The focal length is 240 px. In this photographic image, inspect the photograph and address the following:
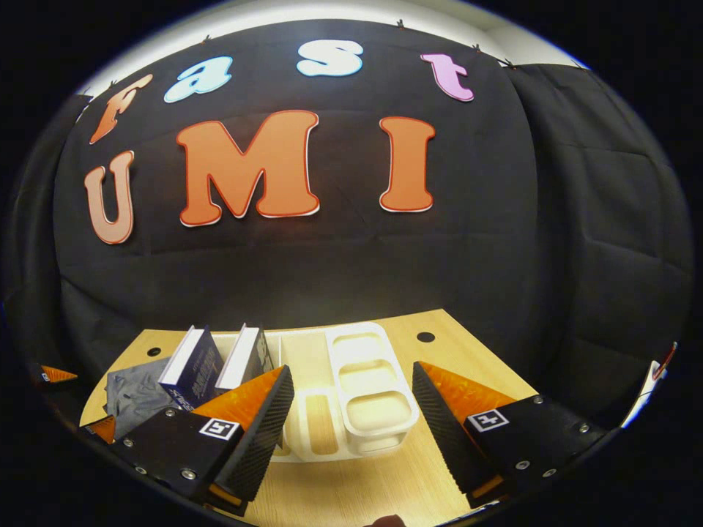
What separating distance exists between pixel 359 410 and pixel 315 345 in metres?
0.177

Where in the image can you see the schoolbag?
(129,399)

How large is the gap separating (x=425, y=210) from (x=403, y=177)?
0.120 meters

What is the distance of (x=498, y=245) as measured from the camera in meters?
0.683

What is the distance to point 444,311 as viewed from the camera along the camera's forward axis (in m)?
0.709

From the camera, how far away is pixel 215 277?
1.961 feet

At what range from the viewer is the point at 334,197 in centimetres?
56.5

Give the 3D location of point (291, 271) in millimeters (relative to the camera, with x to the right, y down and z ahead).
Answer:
(-164, 26, 625)

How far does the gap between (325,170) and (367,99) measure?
0.951ft

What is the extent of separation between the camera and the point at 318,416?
34.7cm

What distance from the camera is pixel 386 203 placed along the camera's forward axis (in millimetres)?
589

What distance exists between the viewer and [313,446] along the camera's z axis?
0.894 feet

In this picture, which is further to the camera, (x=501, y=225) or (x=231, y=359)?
(x=501, y=225)

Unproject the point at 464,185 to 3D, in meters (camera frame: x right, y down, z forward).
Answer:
(0.341, -0.267, 0.614)

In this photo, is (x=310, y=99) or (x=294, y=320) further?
(x=294, y=320)

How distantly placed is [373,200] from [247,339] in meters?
0.468

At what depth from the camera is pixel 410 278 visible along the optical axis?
689mm

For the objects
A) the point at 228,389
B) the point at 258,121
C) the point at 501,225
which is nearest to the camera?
the point at 228,389
